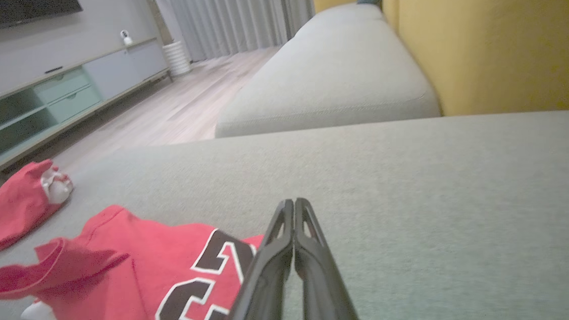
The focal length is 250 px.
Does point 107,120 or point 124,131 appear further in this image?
point 107,120

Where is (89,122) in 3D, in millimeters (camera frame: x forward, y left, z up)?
(2465, 1897, 359)

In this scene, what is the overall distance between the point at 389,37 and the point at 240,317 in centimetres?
113.7

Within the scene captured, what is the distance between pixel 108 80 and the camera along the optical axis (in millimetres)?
2326

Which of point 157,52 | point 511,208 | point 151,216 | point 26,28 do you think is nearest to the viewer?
point 511,208

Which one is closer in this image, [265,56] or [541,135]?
[541,135]

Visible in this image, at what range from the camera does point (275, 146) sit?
15.47 inches

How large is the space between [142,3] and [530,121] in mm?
3962

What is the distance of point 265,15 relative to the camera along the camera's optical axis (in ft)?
11.510

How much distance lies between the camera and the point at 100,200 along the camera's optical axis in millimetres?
381

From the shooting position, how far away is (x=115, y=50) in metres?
2.413

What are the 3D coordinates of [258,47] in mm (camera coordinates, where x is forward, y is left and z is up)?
(3760, 367, 1610)

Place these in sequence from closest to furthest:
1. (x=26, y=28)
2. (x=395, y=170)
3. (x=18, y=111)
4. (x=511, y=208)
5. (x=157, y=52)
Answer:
(x=511, y=208)
(x=395, y=170)
(x=18, y=111)
(x=26, y=28)
(x=157, y=52)

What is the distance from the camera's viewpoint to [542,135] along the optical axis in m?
0.277

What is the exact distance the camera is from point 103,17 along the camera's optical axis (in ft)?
8.861

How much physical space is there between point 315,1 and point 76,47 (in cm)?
232.1

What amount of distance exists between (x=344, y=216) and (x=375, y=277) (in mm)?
66

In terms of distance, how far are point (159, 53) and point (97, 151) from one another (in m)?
1.668

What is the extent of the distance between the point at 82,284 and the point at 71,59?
3028 millimetres

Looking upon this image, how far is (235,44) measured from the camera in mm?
3826

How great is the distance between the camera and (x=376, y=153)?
30.8 centimetres

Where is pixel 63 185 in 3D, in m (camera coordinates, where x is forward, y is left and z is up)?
(0.410, 0.367, -0.043)

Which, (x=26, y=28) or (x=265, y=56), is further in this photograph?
(x=265, y=56)
